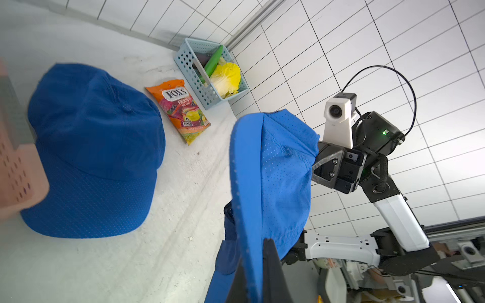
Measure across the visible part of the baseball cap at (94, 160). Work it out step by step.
Real size: about 25.3 cm
Edges: (89, 237), (100, 69)
Size in the image = sqrt((100 - 89)^2 + (237 - 69)^2) = 168 px
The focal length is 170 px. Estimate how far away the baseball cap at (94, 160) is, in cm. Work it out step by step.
Depth = focal length * real size / size in the image = 170 * 25.3 / 168 = 25.6 cm
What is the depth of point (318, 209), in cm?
81.1
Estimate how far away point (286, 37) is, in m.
0.699
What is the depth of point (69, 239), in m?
0.242
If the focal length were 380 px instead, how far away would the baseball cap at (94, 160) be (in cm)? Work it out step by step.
Depth = focal length * real size / size in the image = 380 * 25.3 / 168 = 57.2 cm
